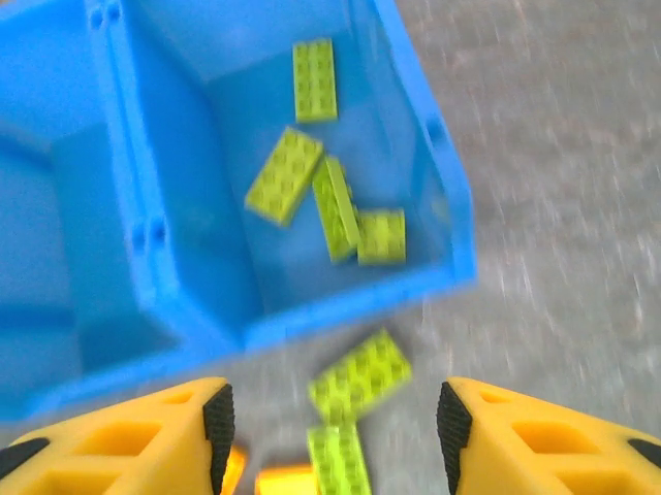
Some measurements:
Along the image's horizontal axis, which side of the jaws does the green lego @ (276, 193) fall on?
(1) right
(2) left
2

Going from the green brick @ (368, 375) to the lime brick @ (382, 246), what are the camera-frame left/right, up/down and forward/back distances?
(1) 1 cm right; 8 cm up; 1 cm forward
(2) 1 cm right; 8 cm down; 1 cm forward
1

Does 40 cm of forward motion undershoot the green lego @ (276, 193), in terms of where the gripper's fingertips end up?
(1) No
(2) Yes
1

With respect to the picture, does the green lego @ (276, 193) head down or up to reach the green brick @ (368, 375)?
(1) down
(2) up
1

